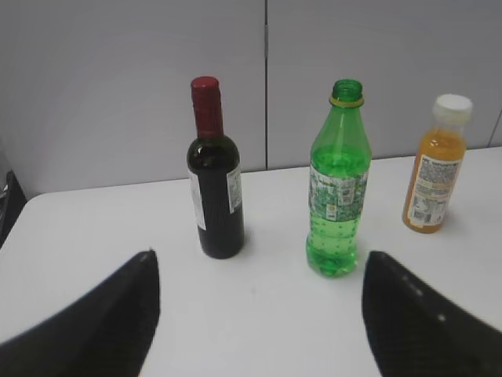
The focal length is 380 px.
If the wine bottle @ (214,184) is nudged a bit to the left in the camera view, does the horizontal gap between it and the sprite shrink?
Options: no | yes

no

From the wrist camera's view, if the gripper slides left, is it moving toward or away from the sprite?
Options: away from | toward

away from

